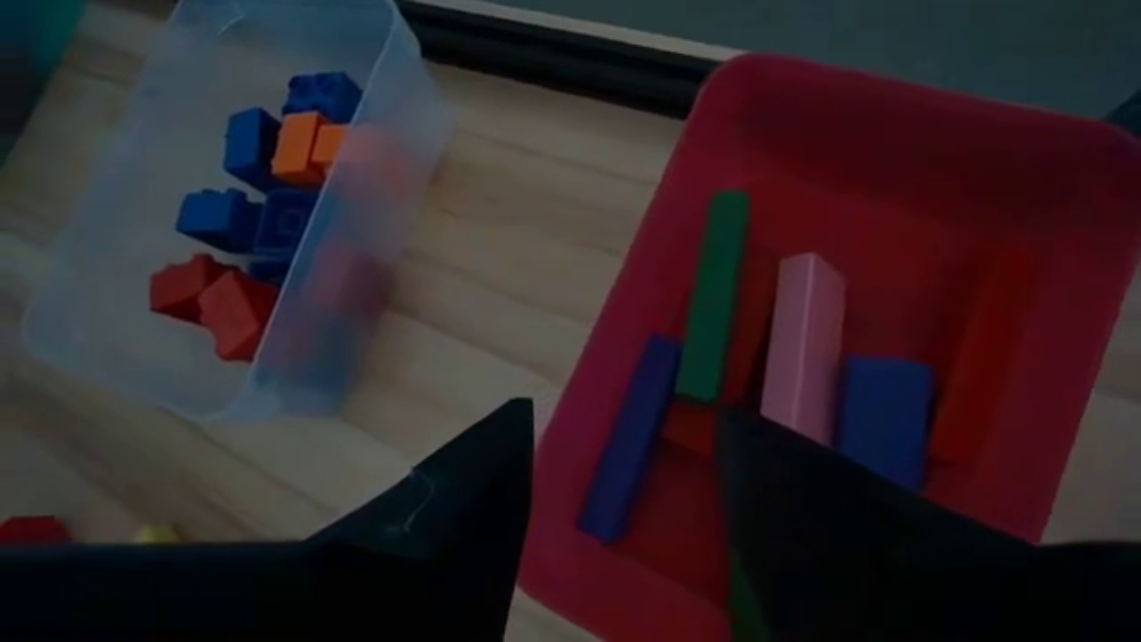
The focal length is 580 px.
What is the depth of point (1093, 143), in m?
0.160
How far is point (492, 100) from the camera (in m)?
0.290
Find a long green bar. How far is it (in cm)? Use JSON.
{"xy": [726, 222], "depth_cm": 20.3}
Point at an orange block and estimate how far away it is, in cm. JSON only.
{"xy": [295, 168], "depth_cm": 26.8}
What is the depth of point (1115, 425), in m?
0.192
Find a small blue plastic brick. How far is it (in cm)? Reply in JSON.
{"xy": [624, 462], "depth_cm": 20.2}
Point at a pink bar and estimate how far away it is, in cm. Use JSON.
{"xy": [797, 395], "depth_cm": 18.7}
